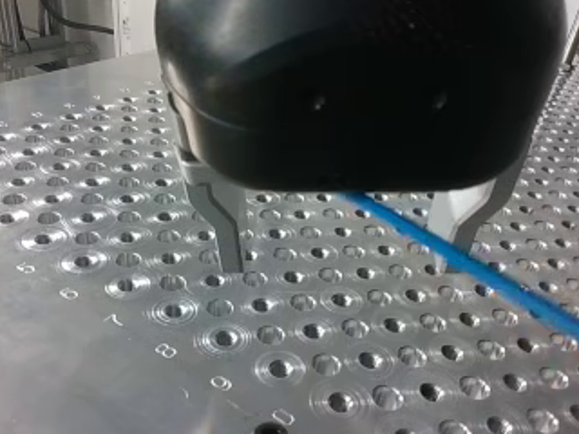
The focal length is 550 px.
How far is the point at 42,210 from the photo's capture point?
21.4 cm

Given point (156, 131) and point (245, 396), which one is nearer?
point (245, 396)

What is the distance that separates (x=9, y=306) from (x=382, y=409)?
11.5 cm

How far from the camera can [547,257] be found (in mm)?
231

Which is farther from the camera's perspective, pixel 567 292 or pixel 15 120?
pixel 15 120

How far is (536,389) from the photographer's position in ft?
0.540

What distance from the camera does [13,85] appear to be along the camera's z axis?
1.044 ft

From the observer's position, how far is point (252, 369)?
0.158 metres

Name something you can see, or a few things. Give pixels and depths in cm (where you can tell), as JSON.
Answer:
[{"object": "worktop", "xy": [47, 360], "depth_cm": 15.3}, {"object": "blue cable", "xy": [545, 310]}]

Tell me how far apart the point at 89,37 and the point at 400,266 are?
203.6 centimetres

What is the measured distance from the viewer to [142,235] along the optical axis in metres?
0.209

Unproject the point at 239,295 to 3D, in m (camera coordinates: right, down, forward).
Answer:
(-0.017, 0.027, 0.186)

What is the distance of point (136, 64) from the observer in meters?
0.379

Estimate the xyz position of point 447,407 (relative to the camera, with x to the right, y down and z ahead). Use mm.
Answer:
(45, 54, 155)

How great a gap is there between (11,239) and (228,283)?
7.9 cm

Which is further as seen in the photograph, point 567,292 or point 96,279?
point 567,292

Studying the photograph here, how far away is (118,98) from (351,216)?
0.164 metres

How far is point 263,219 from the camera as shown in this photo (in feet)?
0.753
